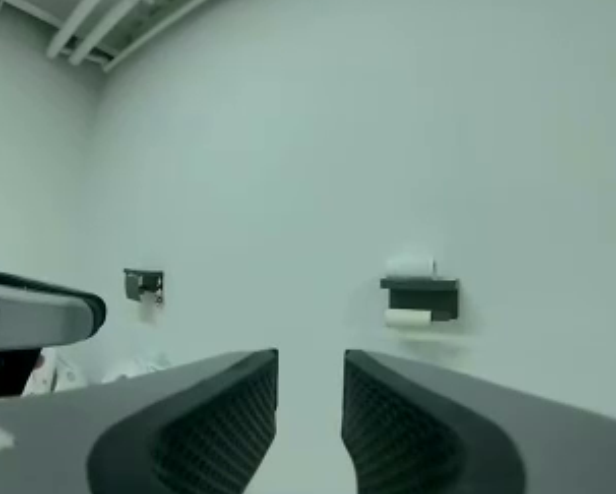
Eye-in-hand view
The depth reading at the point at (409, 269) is 68.6cm.
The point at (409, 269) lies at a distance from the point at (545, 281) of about 30.7cm.
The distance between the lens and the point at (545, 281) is 57.6cm.
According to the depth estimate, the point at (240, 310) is 100.3cm from the camera.
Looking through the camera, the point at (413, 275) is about 67.7cm away.
